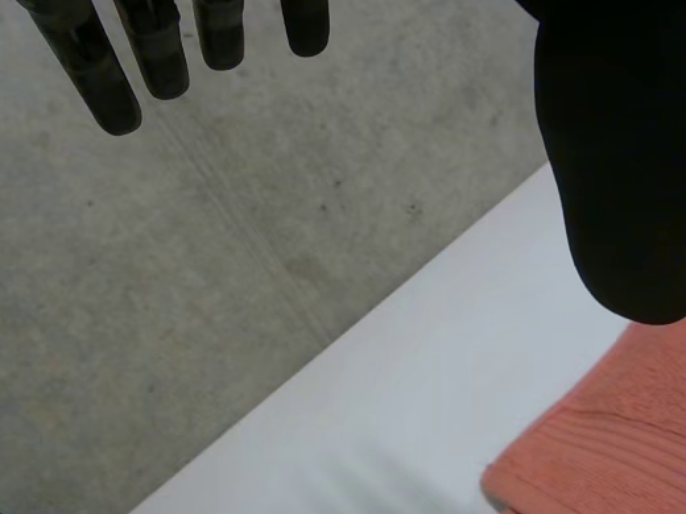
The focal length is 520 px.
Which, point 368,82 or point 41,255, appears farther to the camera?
point 368,82

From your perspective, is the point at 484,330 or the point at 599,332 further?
the point at 484,330

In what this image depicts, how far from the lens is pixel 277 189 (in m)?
0.668

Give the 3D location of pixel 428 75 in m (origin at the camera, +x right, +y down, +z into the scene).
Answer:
(0.124, -0.265, 0.756)

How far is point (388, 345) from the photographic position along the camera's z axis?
0.571m

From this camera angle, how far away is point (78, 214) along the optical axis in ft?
1.889

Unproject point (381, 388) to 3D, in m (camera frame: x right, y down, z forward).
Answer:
(0.036, 0.124, 0.493)

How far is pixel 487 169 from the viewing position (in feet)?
2.607

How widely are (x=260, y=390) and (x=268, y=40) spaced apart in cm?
45.3

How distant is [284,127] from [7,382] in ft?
1.443

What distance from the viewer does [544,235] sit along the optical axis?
584 mm

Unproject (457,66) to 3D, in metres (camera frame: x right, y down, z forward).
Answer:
(0.170, -0.285, 0.775)

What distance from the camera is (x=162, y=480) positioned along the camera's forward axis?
0.610 metres

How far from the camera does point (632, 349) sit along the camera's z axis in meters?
0.334

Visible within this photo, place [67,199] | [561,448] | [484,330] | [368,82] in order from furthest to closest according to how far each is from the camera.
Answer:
[368,82] → [67,199] → [484,330] → [561,448]

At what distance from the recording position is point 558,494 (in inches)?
10.70

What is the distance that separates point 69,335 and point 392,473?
1.321 feet

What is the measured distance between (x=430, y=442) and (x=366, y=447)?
65mm

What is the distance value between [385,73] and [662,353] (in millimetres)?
537

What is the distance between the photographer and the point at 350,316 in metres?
0.705

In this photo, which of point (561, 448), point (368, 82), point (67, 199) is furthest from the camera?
point (368, 82)

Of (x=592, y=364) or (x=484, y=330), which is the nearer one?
(x=592, y=364)

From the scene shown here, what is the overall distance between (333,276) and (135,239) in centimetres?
25.5
